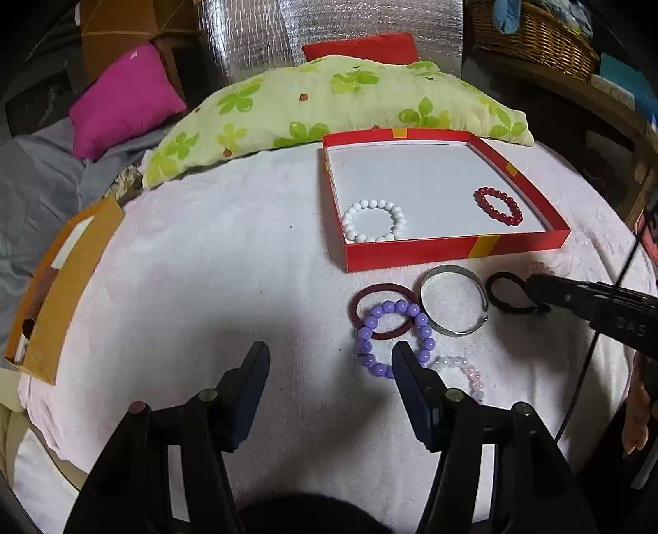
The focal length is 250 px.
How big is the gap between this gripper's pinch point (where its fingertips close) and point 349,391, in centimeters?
4.6

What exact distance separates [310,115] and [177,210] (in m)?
0.270

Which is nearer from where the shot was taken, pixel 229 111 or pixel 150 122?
pixel 229 111

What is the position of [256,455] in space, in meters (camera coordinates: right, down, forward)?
(-0.049, 0.116, 0.134)

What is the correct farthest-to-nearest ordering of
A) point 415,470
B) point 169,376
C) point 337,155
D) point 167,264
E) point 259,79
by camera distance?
point 259,79, point 337,155, point 167,264, point 169,376, point 415,470

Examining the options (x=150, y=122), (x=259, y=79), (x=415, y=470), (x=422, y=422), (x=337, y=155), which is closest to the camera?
(x=422, y=422)

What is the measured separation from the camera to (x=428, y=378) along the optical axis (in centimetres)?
8.7

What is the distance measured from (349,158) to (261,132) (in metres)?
0.179

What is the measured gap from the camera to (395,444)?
131 mm

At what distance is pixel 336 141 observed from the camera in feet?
1.165

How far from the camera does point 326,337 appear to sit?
17.8 centimetres

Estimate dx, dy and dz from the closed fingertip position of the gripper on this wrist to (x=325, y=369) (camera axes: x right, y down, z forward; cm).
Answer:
(-0.2, 2.5, 3.4)

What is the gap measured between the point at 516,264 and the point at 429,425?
204 millimetres

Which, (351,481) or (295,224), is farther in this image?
(295,224)

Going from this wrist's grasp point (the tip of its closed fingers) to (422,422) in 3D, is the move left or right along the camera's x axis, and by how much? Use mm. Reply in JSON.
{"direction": "right", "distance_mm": 33}

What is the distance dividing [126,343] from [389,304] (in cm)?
25.5

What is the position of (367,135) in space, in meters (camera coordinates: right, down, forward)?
(0.061, -0.233, 0.350)

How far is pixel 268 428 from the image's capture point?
0.144 m

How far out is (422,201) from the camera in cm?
25.5

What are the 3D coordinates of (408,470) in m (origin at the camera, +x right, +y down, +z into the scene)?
(0.050, 0.118, 0.120)

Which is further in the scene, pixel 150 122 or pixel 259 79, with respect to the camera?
pixel 150 122

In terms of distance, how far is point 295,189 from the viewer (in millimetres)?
305

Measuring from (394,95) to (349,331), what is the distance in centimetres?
42.3

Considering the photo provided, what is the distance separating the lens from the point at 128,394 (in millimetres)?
160

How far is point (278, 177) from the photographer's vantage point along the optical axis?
1.091 feet

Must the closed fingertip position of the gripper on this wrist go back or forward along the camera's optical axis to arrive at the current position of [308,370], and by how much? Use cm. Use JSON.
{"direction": "forward", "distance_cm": 3.4}

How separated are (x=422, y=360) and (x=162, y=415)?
0.153 meters
